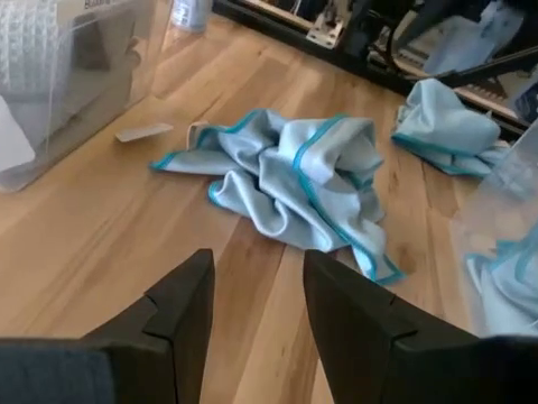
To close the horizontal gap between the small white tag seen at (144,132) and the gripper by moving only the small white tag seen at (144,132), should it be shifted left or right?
right
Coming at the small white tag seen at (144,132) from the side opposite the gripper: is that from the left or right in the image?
left
